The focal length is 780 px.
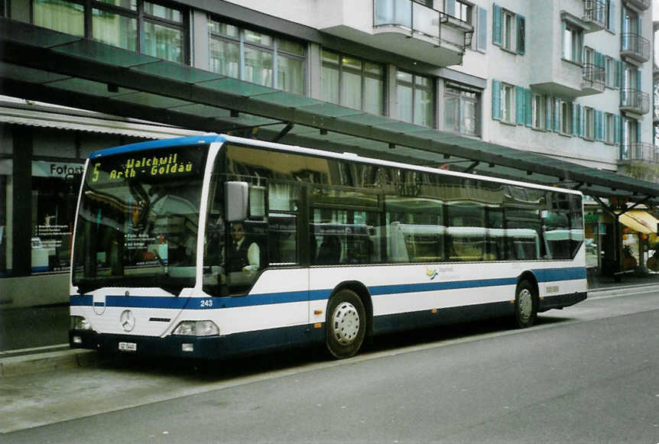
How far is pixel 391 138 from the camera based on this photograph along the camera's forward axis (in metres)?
16.4

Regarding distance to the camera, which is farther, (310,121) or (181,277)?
(310,121)

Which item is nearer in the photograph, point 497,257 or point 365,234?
point 365,234

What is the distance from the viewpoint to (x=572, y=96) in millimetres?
35656

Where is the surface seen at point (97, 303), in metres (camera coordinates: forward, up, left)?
(9.36, -0.98, 2.77)

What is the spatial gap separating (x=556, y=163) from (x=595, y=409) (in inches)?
641

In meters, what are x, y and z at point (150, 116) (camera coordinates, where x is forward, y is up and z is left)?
(12.64, 1.70, 2.87)

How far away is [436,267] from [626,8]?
34939mm

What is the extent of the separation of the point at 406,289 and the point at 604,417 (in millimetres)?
5235

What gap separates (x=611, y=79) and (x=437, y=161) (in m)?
23.6

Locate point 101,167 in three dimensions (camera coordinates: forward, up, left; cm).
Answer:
(970, 67, 282)

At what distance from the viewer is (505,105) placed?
31391mm

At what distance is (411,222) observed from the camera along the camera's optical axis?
39.9ft

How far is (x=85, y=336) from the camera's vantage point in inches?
370

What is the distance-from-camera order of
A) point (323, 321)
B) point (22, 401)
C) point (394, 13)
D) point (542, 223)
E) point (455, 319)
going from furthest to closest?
point (394, 13) > point (542, 223) > point (455, 319) > point (323, 321) > point (22, 401)

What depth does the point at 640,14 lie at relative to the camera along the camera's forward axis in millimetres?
43219

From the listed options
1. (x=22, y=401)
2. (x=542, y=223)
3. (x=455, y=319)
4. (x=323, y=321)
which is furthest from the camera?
(x=542, y=223)

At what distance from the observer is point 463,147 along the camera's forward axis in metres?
19.1

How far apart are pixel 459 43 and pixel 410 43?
8.66ft

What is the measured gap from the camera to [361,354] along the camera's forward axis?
1137 centimetres

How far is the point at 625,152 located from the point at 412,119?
19.9 metres

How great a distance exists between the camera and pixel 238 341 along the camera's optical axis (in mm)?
8922

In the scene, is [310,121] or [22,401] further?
[310,121]
